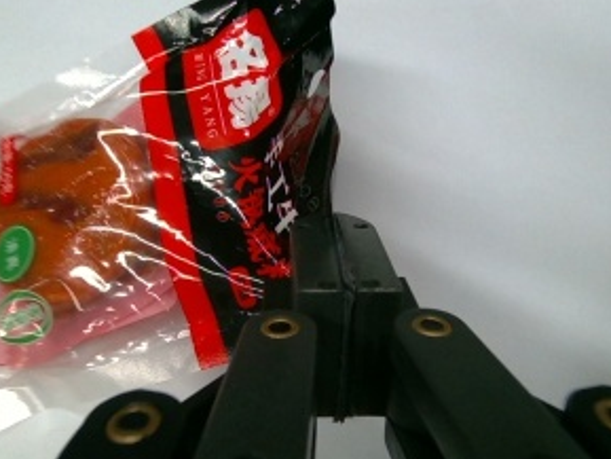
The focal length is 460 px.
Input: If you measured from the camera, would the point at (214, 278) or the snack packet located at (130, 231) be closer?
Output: the point at (214, 278)
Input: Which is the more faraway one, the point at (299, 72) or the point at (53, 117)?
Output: the point at (53, 117)
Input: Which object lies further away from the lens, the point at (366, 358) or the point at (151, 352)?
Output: the point at (151, 352)
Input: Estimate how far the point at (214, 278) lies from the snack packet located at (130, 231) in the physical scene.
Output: 1.5 inches
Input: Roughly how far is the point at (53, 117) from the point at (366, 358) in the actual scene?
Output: 5.0 inches
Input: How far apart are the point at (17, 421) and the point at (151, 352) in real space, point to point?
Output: 1.8 inches
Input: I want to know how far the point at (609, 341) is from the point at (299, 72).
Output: 4.5 inches
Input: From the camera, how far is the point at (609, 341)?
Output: 5.2 inches
